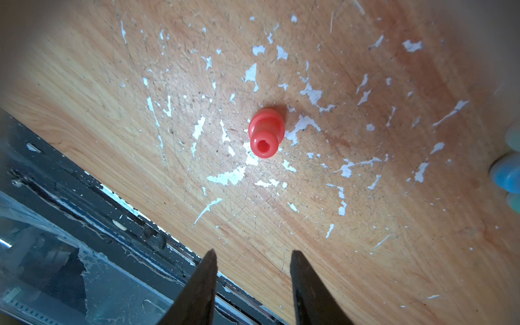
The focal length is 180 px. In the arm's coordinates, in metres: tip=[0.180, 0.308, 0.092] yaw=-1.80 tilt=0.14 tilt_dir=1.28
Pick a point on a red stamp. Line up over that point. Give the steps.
Red stamp: pixel (265, 132)
Where the gripper would land: (268, 178)
Offset right in the image ~ -0.001 m
Offset up in the image ~ 0.053 m
Image right, in the arm's axes = (cos(yaw), sin(yaw)) = (cos(-1.80), sin(-1.80)) = (-0.227, -0.974)
Image up, in the arm's axes = (-sin(yaw), cos(yaw)) = (0.974, -0.227)
Move = offset right * image right + offset up * image up = -0.001 * (-0.227, -0.974) + 0.053 * (0.974, -0.227) = (0.052, -0.011) m
Target = tip + move = (0.180, 0.308) + (0.052, -0.011) = (0.232, 0.297) m
Length of the move = sqrt(0.052**2 + (-0.011)**2) = 0.053 m
Already lined up (within 0.02 m)? 0.053 >= 0.02, so no
